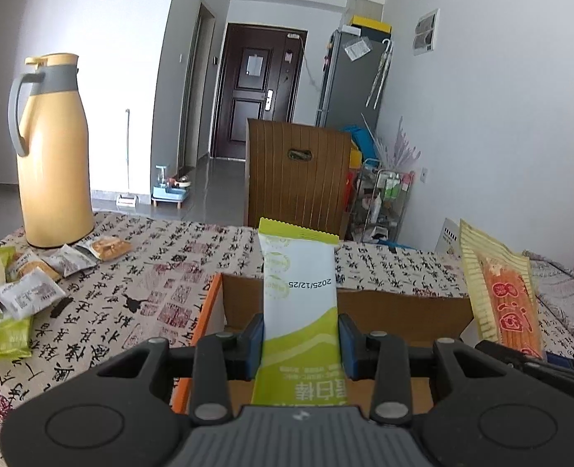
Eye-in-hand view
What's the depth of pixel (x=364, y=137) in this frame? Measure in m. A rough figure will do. 2.44
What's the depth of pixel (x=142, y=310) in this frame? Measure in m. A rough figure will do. 0.33
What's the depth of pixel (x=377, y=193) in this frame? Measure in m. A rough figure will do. 1.95
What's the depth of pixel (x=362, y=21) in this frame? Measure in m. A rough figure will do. 2.47
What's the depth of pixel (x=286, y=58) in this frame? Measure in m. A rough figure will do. 4.03
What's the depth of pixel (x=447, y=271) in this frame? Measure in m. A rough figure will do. 0.53
